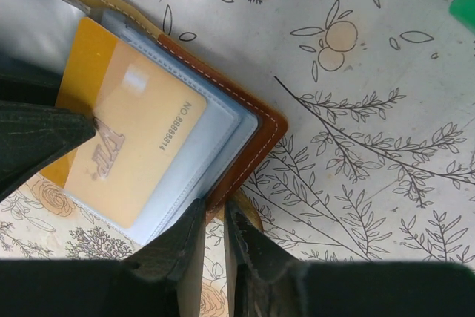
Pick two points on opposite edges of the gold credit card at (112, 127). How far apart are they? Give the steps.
Physical size ≈ 5.4 cm
Edges: (58, 93), (170, 163)
Size in the image = √((170 − 58)² + (163 − 93)²) = 132 px
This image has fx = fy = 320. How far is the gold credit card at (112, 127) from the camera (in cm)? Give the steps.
Distance from the camera = focal length × physical size / size in the image = 320 × 5.4 / 132 = 13.1 cm
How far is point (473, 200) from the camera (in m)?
0.118
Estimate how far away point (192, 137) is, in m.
0.127
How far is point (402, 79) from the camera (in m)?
0.105
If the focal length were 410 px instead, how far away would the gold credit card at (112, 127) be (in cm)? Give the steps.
Distance from the camera = focal length × physical size / size in the image = 410 × 5.4 / 132 = 16.8 cm
